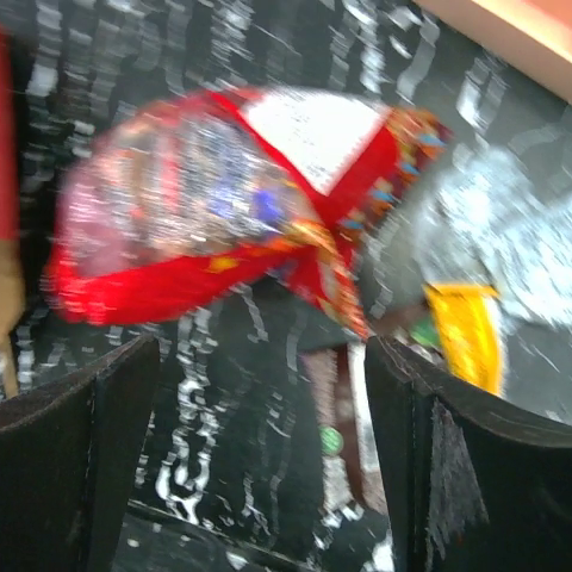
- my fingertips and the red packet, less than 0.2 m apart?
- Yes.
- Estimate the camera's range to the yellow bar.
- The yellow bar appears at a camera distance of 0.257 m.
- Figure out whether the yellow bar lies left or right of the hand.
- To center on the yellow bar, the arm must translate right.
